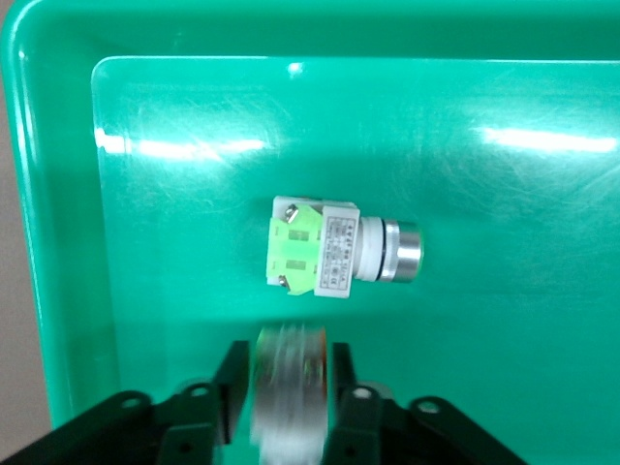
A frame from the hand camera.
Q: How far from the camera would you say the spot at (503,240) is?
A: Approx. 7.0 inches
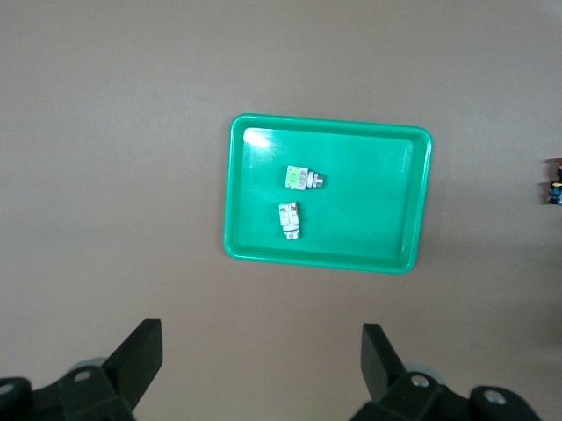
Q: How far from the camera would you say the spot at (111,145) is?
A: Approx. 23.9 inches
